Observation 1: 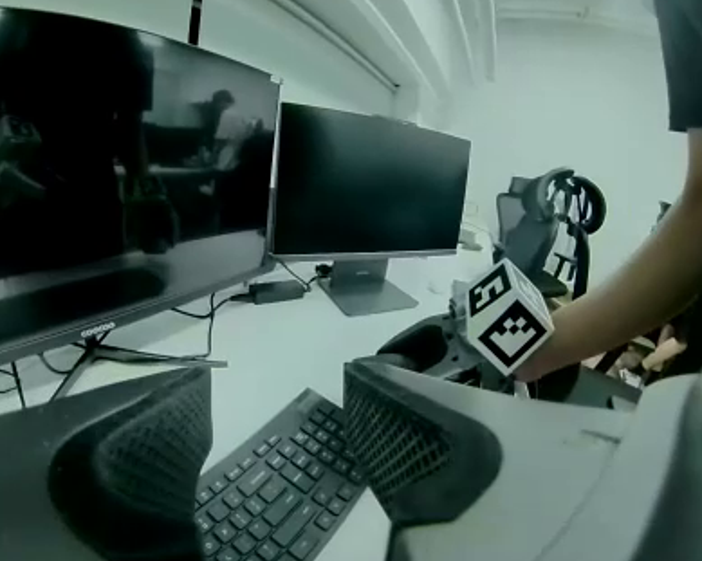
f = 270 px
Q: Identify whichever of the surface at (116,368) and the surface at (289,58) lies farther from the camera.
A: The surface at (289,58)
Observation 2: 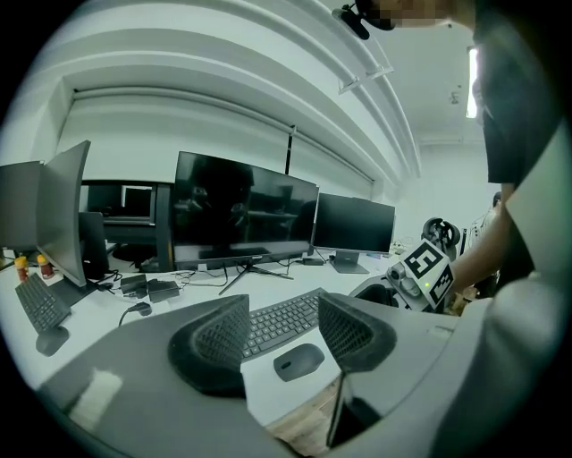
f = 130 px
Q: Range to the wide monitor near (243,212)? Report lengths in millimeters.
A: 483 mm
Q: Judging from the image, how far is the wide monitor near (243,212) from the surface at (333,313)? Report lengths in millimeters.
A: 463 mm
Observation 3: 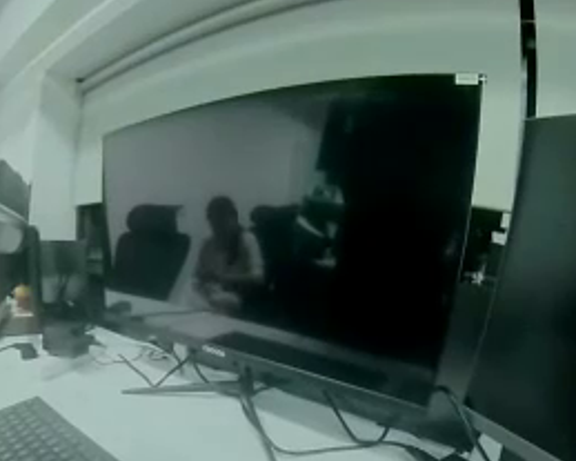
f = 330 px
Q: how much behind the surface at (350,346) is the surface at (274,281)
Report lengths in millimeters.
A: 56 mm
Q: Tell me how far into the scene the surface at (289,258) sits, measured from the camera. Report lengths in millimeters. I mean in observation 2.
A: 842 mm
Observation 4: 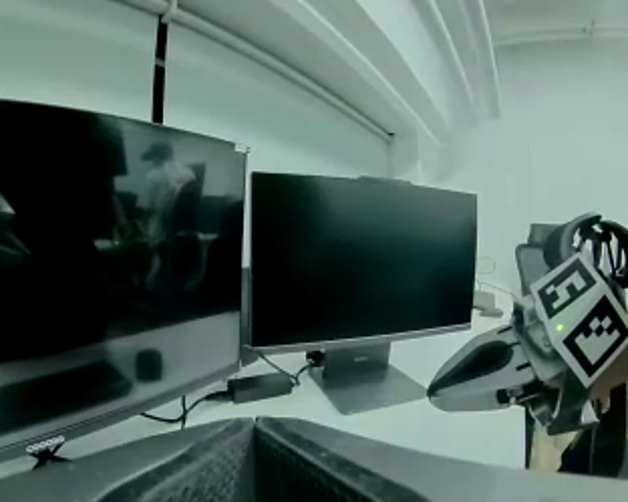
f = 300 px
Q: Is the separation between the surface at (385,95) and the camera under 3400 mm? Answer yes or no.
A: Yes
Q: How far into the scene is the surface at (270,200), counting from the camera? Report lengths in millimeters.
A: 514 mm
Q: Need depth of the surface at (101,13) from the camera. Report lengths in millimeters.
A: 567 mm
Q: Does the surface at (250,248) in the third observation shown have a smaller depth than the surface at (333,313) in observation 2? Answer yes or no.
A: No
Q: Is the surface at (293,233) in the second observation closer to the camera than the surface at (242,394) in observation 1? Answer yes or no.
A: No
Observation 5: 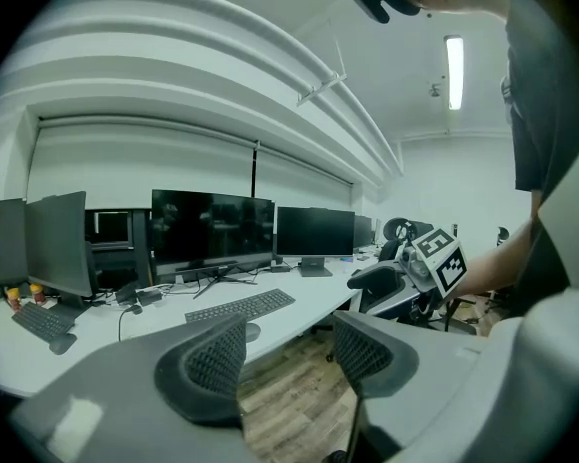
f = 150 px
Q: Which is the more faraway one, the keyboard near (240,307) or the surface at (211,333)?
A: The keyboard near (240,307)
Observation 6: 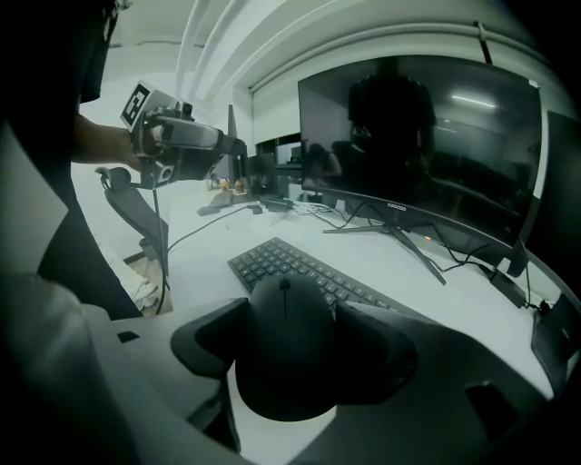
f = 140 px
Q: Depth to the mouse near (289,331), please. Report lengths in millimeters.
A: 80 mm
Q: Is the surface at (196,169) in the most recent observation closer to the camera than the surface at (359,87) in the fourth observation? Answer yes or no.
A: Yes
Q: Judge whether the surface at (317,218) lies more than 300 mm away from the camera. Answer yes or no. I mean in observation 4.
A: Yes
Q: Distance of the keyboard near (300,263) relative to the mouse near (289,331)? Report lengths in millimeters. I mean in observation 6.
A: 173 mm
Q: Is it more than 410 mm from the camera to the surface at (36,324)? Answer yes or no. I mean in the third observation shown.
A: Yes
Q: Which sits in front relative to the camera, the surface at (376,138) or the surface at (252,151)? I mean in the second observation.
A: The surface at (252,151)
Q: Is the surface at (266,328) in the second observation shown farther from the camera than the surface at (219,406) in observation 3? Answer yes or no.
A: No
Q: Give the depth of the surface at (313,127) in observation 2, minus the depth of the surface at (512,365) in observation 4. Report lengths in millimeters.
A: 718 mm
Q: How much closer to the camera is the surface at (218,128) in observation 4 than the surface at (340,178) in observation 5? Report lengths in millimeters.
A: 1198 mm
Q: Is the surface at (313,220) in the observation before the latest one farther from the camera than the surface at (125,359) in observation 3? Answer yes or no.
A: Yes
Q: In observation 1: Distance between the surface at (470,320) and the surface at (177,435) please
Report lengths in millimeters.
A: 272 mm
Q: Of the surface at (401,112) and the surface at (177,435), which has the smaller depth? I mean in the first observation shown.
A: The surface at (177,435)
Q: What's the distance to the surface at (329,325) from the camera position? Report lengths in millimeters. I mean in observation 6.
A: 90 mm
